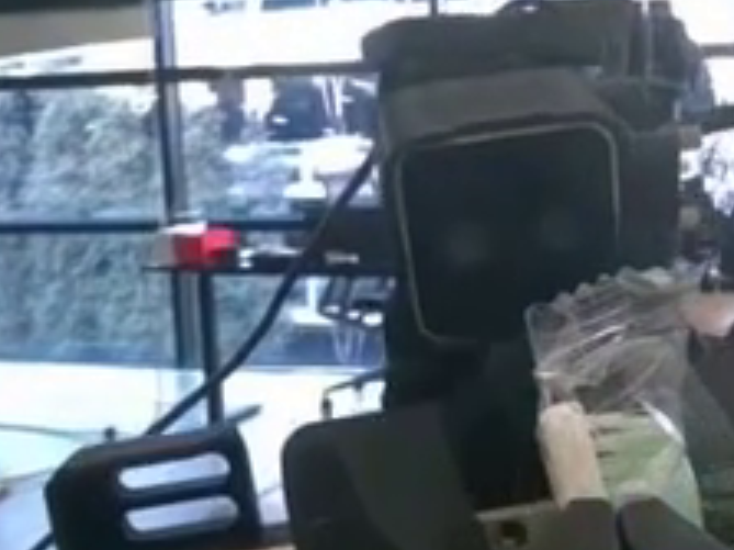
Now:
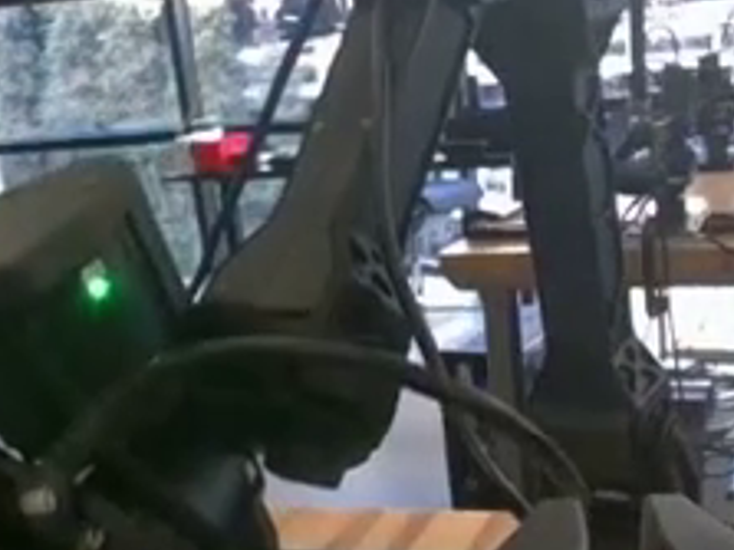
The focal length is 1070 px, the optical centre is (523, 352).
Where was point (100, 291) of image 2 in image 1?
moved
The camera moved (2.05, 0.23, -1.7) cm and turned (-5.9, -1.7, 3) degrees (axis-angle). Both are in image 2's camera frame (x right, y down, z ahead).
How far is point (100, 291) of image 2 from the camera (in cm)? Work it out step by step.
Match in image 1: it moved, so can't triangulate
Depth ≈ 28.3 cm
